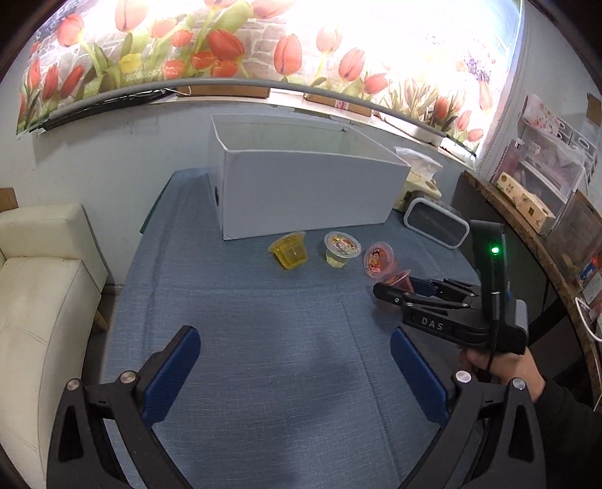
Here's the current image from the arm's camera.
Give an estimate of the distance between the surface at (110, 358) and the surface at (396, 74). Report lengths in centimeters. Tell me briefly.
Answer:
The Euclidean distance from the surface at (110, 358) to the surface at (396, 74) measures 73cm.
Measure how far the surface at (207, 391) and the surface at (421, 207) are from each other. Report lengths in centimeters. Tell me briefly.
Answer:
The real-world distance between the surface at (207, 391) and the surface at (421, 207) is approximately 43cm.
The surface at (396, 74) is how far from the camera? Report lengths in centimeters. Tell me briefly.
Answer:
Along the camera's viewing axis, the surface at (396, 74) is 39cm out.
